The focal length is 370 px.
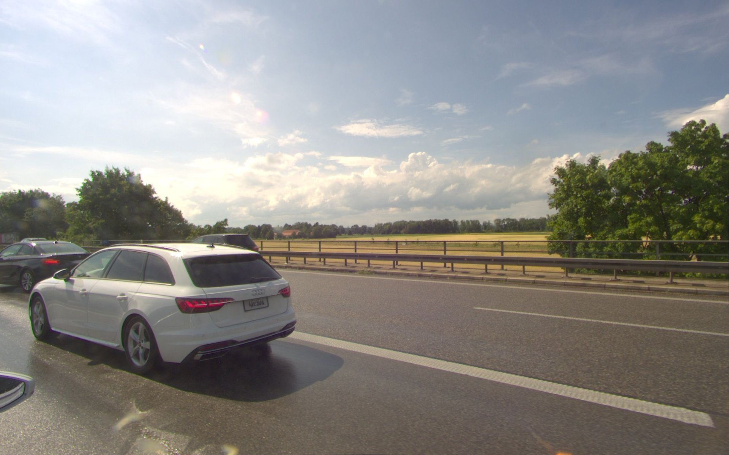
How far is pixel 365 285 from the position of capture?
1149 centimetres

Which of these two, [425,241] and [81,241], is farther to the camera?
[81,241]

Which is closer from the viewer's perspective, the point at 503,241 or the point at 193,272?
the point at 193,272

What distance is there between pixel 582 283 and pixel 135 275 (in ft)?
38.2

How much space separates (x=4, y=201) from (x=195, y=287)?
75.5 metres

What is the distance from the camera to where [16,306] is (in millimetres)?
8299

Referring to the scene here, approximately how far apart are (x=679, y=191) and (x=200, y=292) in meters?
19.2

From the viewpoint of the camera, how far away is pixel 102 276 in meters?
4.57

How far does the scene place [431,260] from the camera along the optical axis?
14.7 m

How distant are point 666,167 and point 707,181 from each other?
62.3 inches

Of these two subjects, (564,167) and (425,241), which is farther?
(564,167)

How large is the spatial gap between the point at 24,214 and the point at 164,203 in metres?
29.3

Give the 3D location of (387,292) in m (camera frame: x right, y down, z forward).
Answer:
(0.59, 1.50, 9.97)

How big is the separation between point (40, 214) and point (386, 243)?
59.3m

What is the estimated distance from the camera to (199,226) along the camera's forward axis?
43169 mm

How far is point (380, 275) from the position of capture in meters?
14.6

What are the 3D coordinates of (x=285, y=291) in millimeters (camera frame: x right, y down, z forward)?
(-959, 667, 4514)

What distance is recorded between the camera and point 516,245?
1396 cm

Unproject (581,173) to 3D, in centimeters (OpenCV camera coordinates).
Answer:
(1066, -291, 1832)

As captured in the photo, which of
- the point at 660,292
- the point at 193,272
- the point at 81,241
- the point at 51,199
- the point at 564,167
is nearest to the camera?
the point at 193,272

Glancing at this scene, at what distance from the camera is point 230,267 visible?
475 cm

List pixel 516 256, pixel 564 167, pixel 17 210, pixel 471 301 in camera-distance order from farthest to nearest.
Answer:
pixel 17 210, pixel 564 167, pixel 516 256, pixel 471 301

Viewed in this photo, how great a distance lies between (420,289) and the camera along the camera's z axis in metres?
10.6
